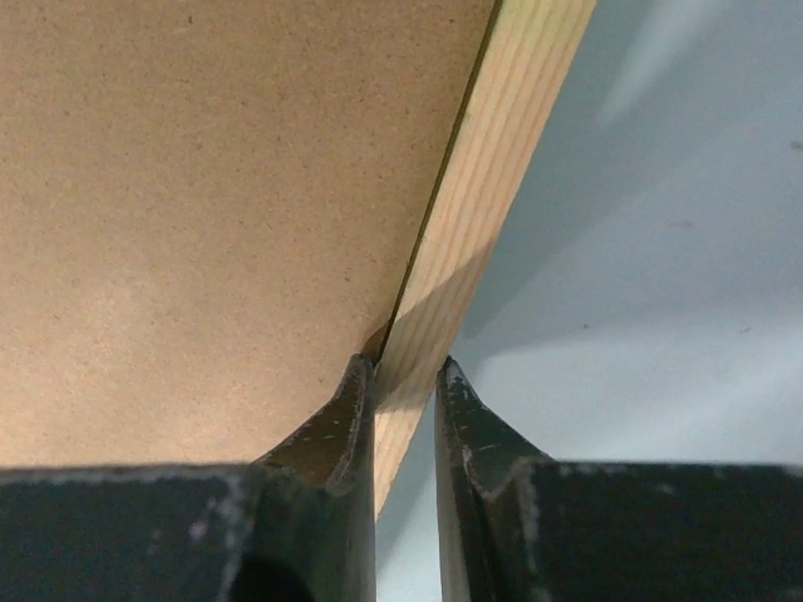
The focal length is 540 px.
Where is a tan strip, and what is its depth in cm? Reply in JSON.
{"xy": [538, 28], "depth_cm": 10.1}
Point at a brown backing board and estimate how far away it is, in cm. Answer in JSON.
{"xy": [158, 159], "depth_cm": 13.6}
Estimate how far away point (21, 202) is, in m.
0.145
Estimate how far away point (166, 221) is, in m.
0.144
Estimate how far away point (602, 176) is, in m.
0.121
